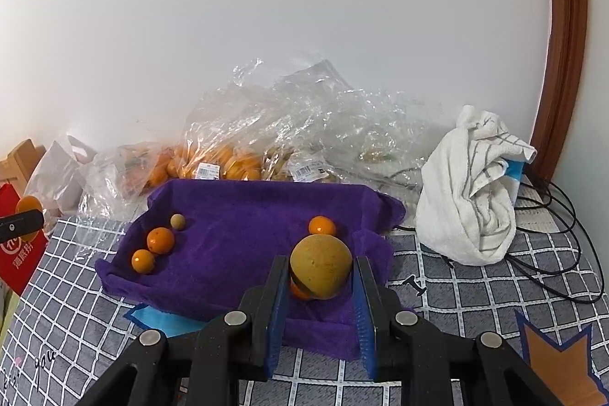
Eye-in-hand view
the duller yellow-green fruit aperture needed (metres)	0.026
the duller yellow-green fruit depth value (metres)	0.113
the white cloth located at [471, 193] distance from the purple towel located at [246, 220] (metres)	0.304
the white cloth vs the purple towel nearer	white cloth
